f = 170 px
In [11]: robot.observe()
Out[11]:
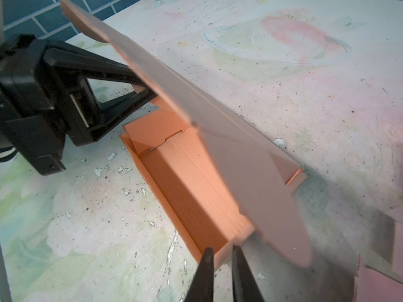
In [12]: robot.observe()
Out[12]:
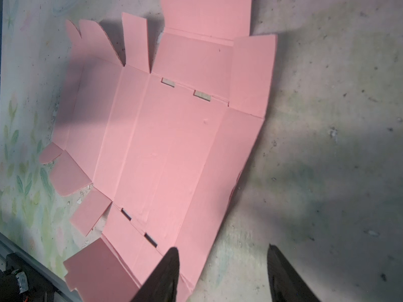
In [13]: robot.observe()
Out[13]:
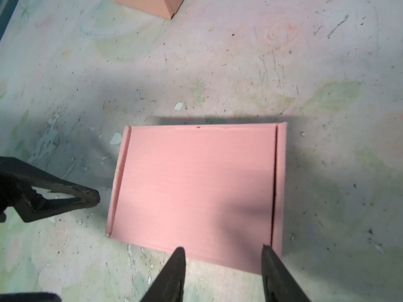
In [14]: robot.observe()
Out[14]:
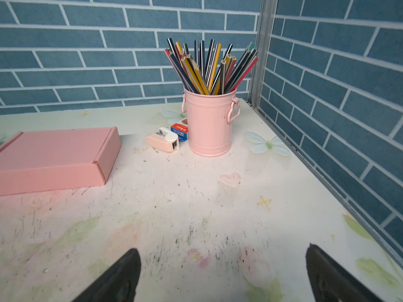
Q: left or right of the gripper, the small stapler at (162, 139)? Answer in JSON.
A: {"result": "left"}
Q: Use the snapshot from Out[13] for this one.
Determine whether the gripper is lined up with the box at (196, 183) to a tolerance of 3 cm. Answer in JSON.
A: {"result": true}
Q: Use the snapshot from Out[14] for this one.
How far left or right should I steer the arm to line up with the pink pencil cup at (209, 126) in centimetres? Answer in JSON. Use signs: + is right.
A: {"right_cm": -1.6}
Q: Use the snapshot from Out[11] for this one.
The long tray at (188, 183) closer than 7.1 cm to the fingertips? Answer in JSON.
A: {"result": false}
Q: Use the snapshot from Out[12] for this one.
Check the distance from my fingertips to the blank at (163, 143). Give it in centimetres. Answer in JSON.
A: {"result_cm": 11.6}
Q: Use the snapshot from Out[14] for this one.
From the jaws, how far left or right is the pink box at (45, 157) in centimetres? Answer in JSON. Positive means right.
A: {"right_cm": -26.5}
